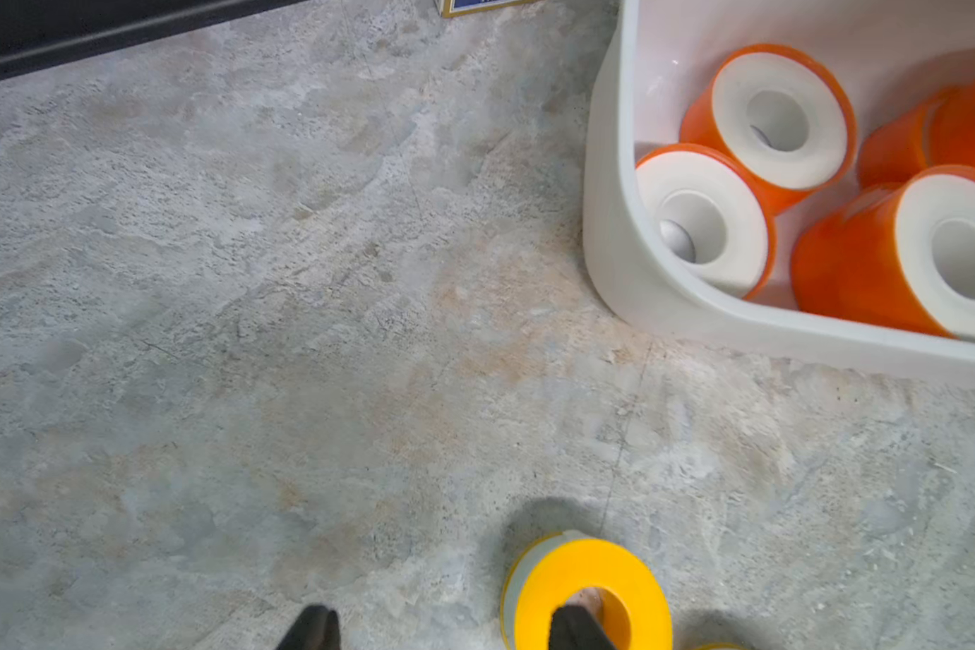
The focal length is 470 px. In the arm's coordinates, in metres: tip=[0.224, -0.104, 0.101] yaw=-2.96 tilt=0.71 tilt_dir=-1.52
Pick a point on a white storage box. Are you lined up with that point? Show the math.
White storage box: pixel (907, 13)
Going straight down, the gripper lands at: (418, 548)
Gap right in the picture ≈ 0.218 m
Gap up in the picture ≈ 0.216 m
Picture right, in the arm's axes = (cos(yaw), sin(yaw)) = (cos(-2.96), sin(-2.96)) = (-0.984, -0.181)
Picture up, in the arm's axes = (-sin(yaw), cos(yaw)) = (0.181, -0.984)
Move = gap right × picture right + gap up × picture up = 0.218 × (-0.984, -0.181) + 0.216 × (0.181, -0.984) = (-0.175, -0.252) m
Target = tip + move = (0.224, -0.104) + (-0.175, -0.252) = (0.049, -0.356) m
Length of the move = √((-0.175)² + (-0.252)²) = 0.307 m
Lined up (within 0.02 m)? 0.307 ≥ 0.02, so no
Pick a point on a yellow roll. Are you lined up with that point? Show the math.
Yellow roll: pixel (568, 563)
Going straight down, the gripper lands at: (418, 548)
Gap right in the picture ≈ 0.055 m
Gap up in the picture ≈ -0.004 m
Picture right, in the arm's axes = (cos(yaw), sin(yaw)) = (cos(-2.96), sin(-2.96)) = (-0.984, -0.181)
Picture up, in the arm's axes = (-sin(yaw), cos(yaw)) = (0.181, -0.984)
Move = gap right × picture right + gap up × picture up = 0.055 × (-0.984, -0.181) + (-0.004) × (0.181, -0.984) = (-0.055, -0.006) m
Target = tip + move = (0.224, -0.104) + (-0.055, -0.006) = (0.169, -0.110) m
Length of the move = √((-0.055)² + (-0.006)²) = 0.055 m
Lined up (within 0.02 m)? 0.055 ≥ 0.02, so no
